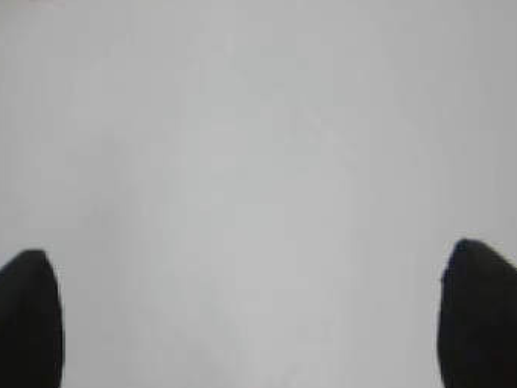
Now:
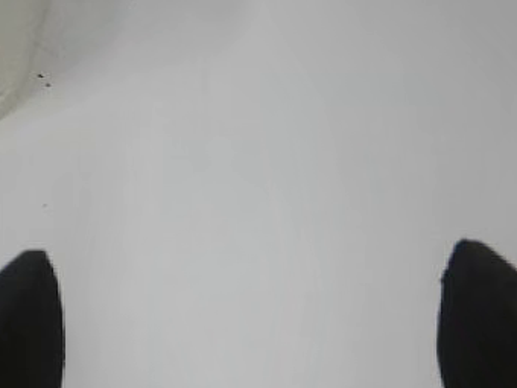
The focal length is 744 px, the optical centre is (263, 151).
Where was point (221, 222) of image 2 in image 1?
[293, 126]
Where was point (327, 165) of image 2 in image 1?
[416, 77]
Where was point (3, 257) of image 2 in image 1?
[65, 134]
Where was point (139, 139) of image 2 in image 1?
[215, 23]
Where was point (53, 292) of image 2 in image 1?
on the gripper
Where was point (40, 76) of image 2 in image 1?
out of view
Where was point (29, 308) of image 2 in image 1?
on the gripper
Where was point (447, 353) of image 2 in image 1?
on the gripper
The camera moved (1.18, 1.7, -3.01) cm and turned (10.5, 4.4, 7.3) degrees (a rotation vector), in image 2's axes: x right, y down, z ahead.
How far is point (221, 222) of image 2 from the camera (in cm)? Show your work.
Match in image 1: (293, 126)
Lens distortion: small
With the camera's turn undone = (293, 126) rotated by (-10.5, -4.4, -7.3) degrees = (241, 263)
Disparity in y = 263 - 222 = 41 px
Pixels from centre = 263 - 151 = 112 px
Depth = (focal length · move down - pixels from centre · move ahead) / disparity = (744 · 1.7 - 112 · (-3.01)) / 41 = (1264.8 - (-337.12)) / 41 = 1601.92 / 41 = 39.1 cm
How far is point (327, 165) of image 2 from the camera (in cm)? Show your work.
Match in image 1: (416, 77)
Lens distortion: small
With the camera's turn undone = (416, 77) rotated by (-10.5, -4.4, -7.3) degrees = (355, 199)
Disparity in y = 199 - 165 = 34 px
Pixels from centre = 199 - 151 = 48 px
Depth = (focal length · move down - pixels from centre · move ahead) / disparity = (744 · 1.7 - 48 · (-3.01)) / 34 = (1264.8 - (-144.48)) / 34 = 1409.28 / 34 = 41.4 cm
